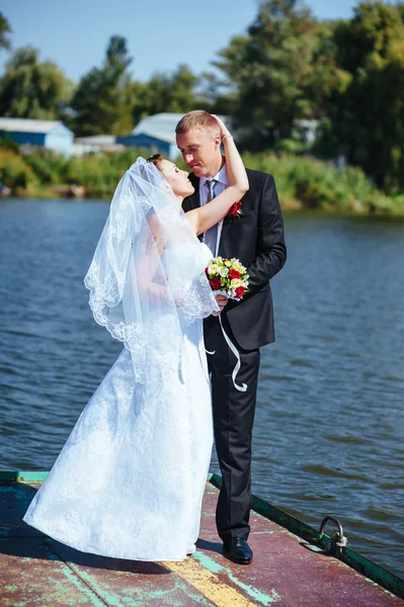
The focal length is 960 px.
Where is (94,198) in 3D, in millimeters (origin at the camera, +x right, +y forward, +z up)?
(-5916, 52969, 5777)

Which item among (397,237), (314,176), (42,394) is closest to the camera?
(42,394)

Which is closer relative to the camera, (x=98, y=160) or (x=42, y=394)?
(x=42, y=394)

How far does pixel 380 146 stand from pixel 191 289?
54211 millimetres

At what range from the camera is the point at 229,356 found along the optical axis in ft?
15.0

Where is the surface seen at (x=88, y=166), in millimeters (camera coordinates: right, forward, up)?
(-6247, 52938, 7558)

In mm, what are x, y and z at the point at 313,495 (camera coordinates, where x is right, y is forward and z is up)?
(863, 7449, -1487)

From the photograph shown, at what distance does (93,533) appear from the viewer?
4.34 meters

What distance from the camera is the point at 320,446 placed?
28.7ft

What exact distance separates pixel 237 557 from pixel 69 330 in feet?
31.4

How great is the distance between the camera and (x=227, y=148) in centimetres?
450

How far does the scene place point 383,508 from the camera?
23.7ft

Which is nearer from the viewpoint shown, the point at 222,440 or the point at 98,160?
the point at 222,440

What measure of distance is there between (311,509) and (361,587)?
271 centimetres

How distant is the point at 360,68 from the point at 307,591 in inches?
2245

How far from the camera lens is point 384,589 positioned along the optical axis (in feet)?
14.5

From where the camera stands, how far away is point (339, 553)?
15.7 feet

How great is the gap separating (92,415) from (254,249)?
111cm

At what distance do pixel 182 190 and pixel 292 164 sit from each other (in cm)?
4754

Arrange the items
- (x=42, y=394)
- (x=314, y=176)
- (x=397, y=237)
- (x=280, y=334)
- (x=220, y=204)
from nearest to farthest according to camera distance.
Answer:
(x=220, y=204) < (x=42, y=394) < (x=280, y=334) < (x=397, y=237) < (x=314, y=176)

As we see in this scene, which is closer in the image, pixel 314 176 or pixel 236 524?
pixel 236 524

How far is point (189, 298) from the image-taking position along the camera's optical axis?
4480mm

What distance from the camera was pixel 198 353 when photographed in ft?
14.9
